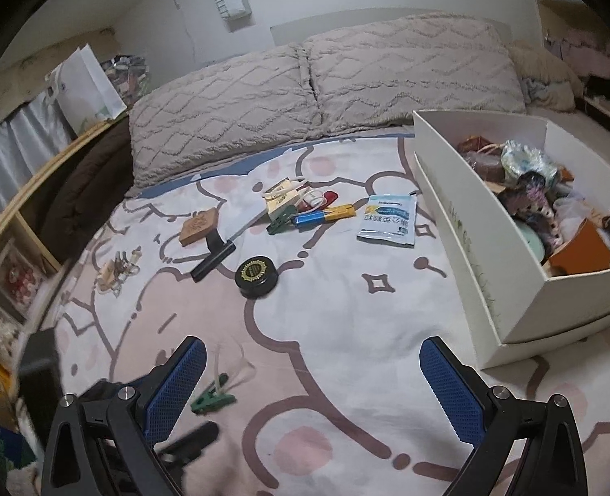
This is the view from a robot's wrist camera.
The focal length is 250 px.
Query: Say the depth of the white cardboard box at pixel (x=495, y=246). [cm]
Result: It's roughly 13.5 centimetres from the lens.
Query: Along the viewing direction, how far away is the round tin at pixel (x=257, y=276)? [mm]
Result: 275 millimetres from the camera.
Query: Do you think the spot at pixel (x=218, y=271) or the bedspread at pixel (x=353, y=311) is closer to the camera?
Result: The bedspread at pixel (x=353, y=311) sits closer.
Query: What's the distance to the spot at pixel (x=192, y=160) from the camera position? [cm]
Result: Close to 67.6 centimetres.
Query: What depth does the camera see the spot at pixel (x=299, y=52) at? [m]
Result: Close to 0.626 metres.
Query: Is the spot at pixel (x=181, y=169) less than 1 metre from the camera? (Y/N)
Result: Y
